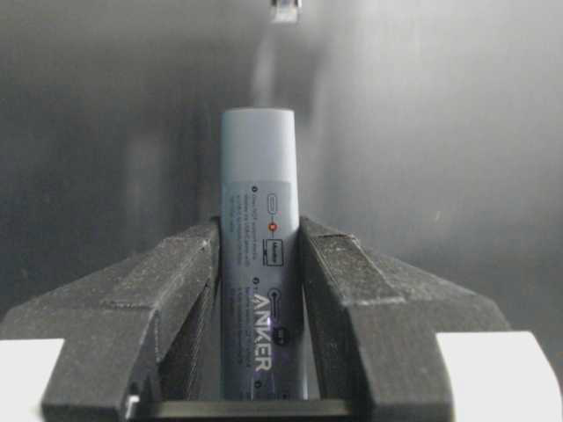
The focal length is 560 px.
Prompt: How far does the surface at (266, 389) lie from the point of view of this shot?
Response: 5.3 inches

